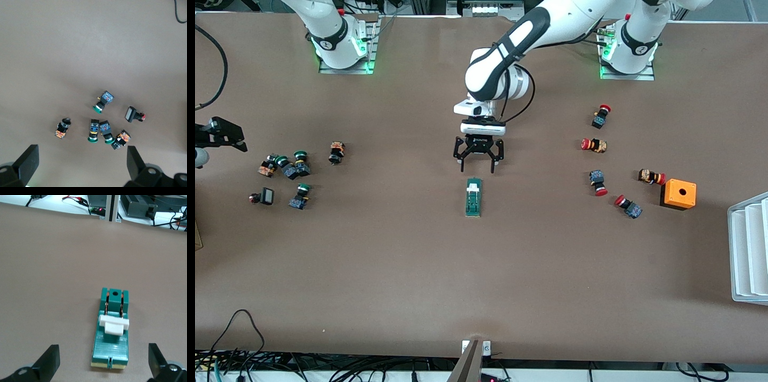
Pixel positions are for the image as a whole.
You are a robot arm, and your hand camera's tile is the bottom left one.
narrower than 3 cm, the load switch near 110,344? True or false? false
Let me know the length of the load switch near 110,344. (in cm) My estimate is 10.8 cm.
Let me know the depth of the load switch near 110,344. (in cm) Approximately 18.3 cm.
